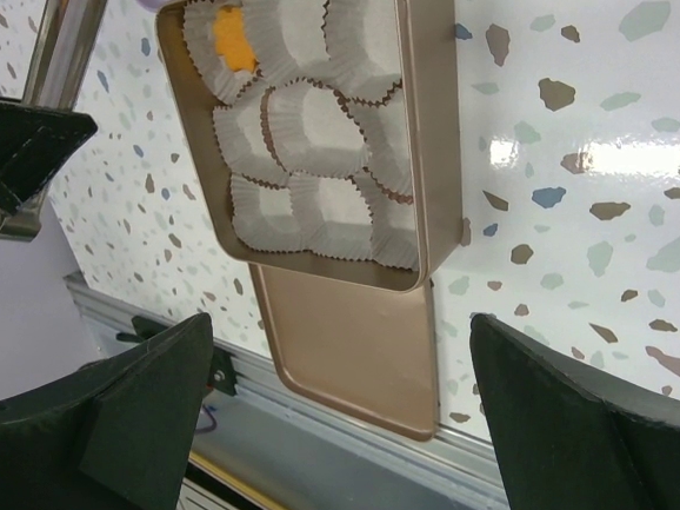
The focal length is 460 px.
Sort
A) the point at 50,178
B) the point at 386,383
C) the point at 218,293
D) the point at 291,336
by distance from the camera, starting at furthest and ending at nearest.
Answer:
1. the point at 218,293
2. the point at 291,336
3. the point at 386,383
4. the point at 50,178

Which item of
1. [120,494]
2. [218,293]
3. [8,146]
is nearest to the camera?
[120,494]

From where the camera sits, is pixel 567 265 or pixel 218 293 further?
pixel 218 293

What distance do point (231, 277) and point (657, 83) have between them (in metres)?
0.397

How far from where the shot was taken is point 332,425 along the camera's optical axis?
1.640ft

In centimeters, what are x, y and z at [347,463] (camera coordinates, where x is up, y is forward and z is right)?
(-23.6, 51.5, 0.9)

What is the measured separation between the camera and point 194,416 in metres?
0.129

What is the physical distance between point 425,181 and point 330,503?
1.621 ft

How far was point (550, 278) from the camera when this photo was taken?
0.287 meters

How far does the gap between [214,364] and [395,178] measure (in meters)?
0.393

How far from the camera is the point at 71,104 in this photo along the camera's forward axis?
12.08 inches

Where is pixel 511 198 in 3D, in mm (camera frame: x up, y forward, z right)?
(34, 280, 104)

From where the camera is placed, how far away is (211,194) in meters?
0.362

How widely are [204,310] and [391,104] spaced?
14.95 inches

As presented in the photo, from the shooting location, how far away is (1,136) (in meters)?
0.271

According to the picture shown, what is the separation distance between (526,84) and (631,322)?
0.152 m

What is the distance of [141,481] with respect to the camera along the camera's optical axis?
0.314 feet

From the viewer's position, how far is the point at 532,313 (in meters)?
0.305

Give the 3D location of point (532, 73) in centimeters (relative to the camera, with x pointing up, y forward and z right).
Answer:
(9.5, 24.3, 10.1)

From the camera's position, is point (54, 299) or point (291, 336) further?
point (54, 299)

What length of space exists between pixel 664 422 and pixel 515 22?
231mm

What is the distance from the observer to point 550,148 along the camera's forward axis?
25.5 centimetres

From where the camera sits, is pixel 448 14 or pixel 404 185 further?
pixel 404 185
